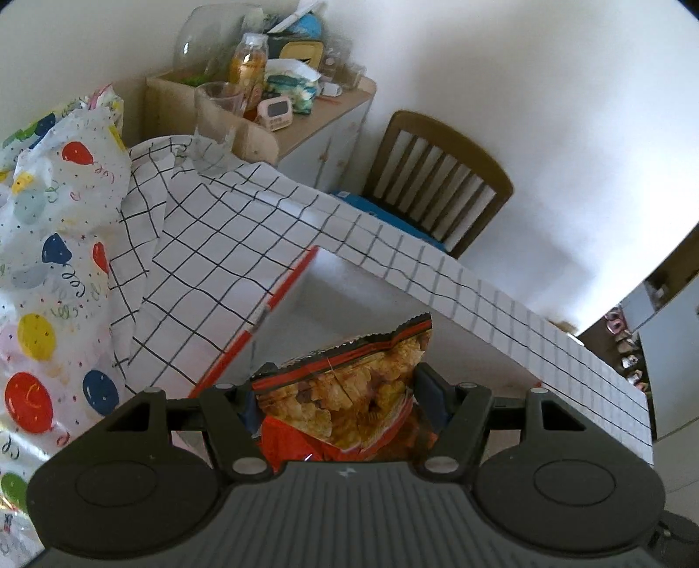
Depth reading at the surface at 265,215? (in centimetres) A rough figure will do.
roughly 45 cm
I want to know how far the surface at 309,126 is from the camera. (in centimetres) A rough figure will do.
roughly 62 cm
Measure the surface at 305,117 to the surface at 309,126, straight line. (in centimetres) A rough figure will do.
roughly 4 cm
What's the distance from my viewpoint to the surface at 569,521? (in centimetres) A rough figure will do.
roughly 4 cm
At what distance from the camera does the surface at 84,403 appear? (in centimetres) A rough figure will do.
roughly 18 cm
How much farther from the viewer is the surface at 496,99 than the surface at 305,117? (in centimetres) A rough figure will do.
roughly 15 cm
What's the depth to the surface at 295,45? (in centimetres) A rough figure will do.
roughly 61 cm
